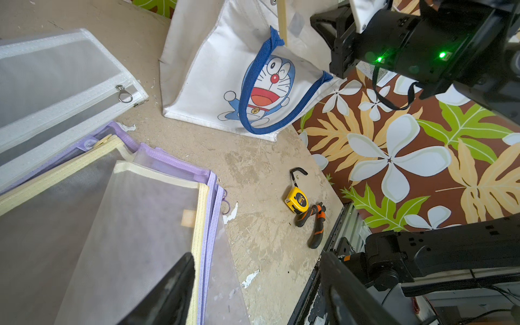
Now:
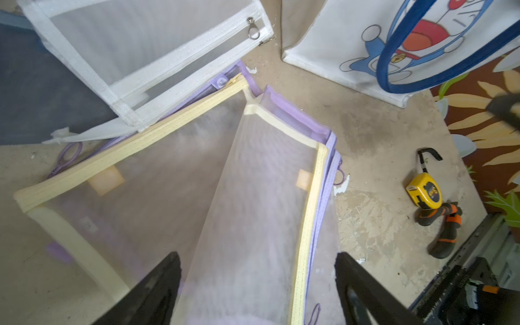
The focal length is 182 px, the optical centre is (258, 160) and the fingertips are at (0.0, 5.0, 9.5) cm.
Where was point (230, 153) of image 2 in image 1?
[99, 212]
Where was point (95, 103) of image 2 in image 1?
out of view
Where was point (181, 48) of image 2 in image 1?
[28, 118]
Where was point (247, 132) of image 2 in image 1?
[120, 187]
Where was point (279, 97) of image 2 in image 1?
[156, 151]
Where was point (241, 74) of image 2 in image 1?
[114, 133]
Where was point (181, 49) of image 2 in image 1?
[28, 119]
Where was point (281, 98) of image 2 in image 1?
[158, 151]
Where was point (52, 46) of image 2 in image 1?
out of view
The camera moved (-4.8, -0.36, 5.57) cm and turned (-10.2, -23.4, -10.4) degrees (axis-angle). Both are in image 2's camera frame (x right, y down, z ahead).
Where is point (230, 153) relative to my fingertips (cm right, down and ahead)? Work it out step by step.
Match in image 1: (99, 212)
Lens distortion: small
With the camera's turn undone = (99, 212) rotated by (10.2, 23.4, 10.4) degrees = (199, 154)
Parallax in x = 199 - 230 = -31 px
Pixels from centre = 199 - 258 = -59 px
Depth = (focal length * move right - pixels from centre * move ahead) / parallax = (182 * (-4.8) - (-59) * 5.57) / (-31) = (-873.6 - (-328.63)) / (-31) = -544.97 / (-31) = 17.6 cm
Right of the camera = (x - centre x) * depth / focal length = (230 - 258) * 17.6 / 182 = -2.7 cm
Down from the camera = (y - centre y) * depth / focal length = (153 - 160) * 17.6 / 182 = -0.7 cm
From the fingertips = (right, down, depth) - fingertips = (-2.7, -0.7, 17.6) - (0.0, 5.0, 9.5) = (-2.7, -5.7, 8.1) cm
Would the fingertips close on that exact spot? no
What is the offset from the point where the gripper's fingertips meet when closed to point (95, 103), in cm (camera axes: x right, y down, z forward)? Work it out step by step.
Match in image 1: out of view, so can't triangulate
Depth ≈ 16.6 cm
Right of the camera ≈ -15.0 cm
Down from the camera ≈ -4.9 cm
From the fingertips = (right, down, depth) - fingertips = (-15.0, -4.9, 16.6) - (0.0, 5.0, 9.5) = (-15.0, -9.9, 7.1) cm
Would the fingertips close on that exact spot? no
